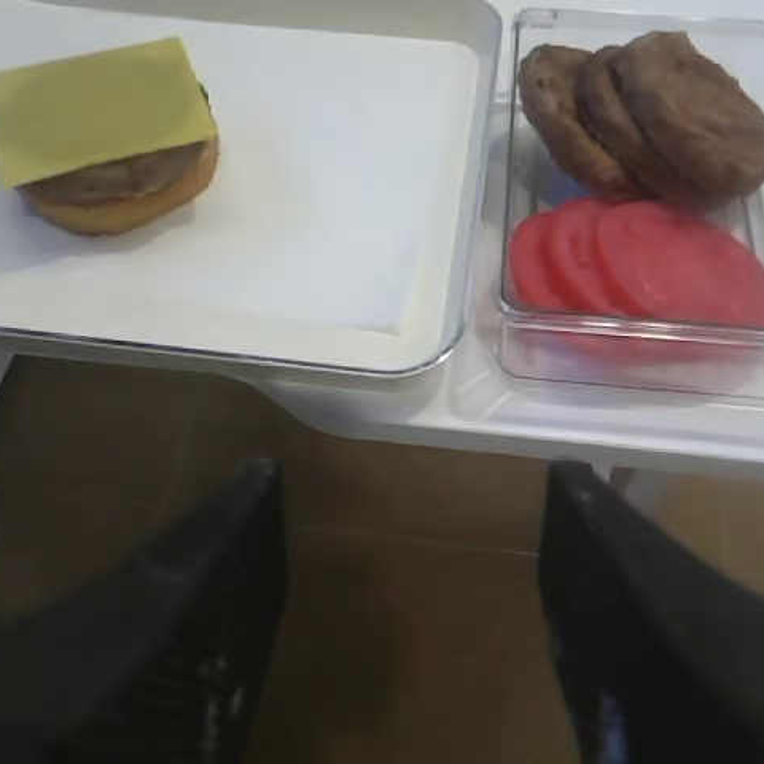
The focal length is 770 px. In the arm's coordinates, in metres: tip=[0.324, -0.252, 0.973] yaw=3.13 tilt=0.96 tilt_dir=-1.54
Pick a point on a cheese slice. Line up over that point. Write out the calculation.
Cheese slice: at (94, 109)
Going straight down, the gripper lands at: (443, 700)
Offset right in the image ≈ -0.148 m
Offset up in the image ≈ 0.237 m
Image right, in the arm's axes = (cos(yaw), sin(yaw)) = (cos(3.13), sin(3.13)) = (-1.000, 0.012)
Image up, in the arm's axes = (-sin(yaw), cos(yaw)) = (-0.012, -1.000)
Move = offset right × image right + offset up × image up = -0.148 × (-1.000, 0.012) + 0.237 × (-0.012, -1.000) = (0.145, -0.239) m
New position = tip + move = (0.324, -0.252) + (0.145, -0.239) = (0.469, -0.491) m
Length of the move = √(0.145² + (-0.239)²) = 0.280 m
Already lined up (within 0.02 m)? 0.280 ≥ 0.02, so no
